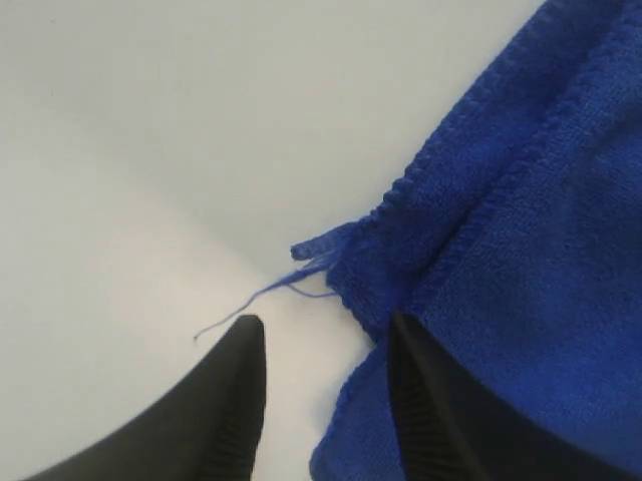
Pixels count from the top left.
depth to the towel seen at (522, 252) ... 14 cm.
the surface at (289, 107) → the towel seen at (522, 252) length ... 8 cm.
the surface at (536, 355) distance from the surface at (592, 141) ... 6 cm.
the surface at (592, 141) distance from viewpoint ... 13 cm.
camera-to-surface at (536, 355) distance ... 15 cm.
